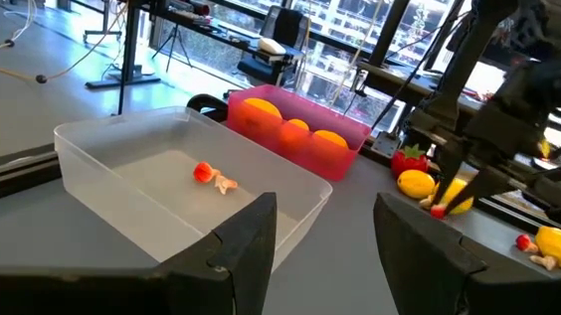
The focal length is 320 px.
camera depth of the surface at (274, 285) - 0.32 m.
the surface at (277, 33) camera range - 3.00 m.
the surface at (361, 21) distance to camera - 3.03 m.
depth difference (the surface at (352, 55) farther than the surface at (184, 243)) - 2.87 m.
